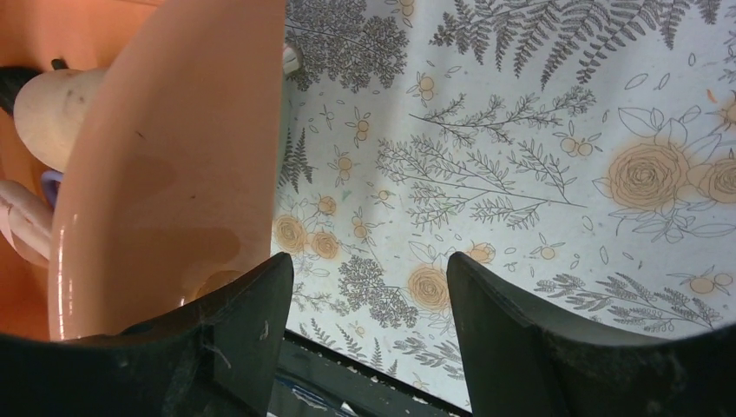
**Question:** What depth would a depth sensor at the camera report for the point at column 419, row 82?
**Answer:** 27.5 centimetres.

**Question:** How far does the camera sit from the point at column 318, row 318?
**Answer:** 38.5 centimetres.

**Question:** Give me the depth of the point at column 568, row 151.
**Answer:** 24.5 centimetres.

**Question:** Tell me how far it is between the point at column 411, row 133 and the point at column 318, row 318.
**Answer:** 21.3 centimetres.

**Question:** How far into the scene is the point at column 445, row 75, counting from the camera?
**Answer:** 26.6 centimetres.

